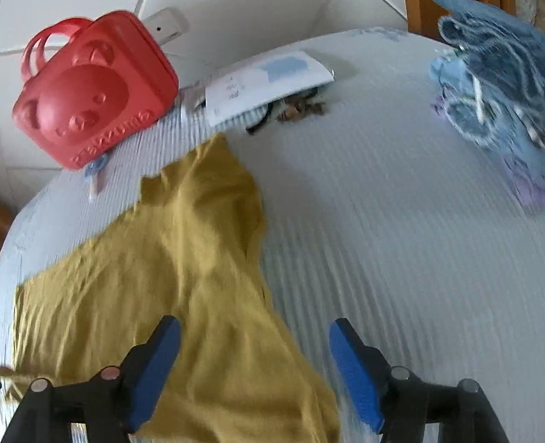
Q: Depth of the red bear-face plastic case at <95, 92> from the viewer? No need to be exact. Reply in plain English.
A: About 12 inches from the camera.
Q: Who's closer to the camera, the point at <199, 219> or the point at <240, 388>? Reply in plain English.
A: The point at <240, 388> is the nearer one.
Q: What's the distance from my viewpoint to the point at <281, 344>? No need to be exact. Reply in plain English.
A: 6 inches from the camera.
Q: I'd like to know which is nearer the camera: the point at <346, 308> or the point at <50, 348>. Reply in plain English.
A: The closer one is the point at <346, 308>.
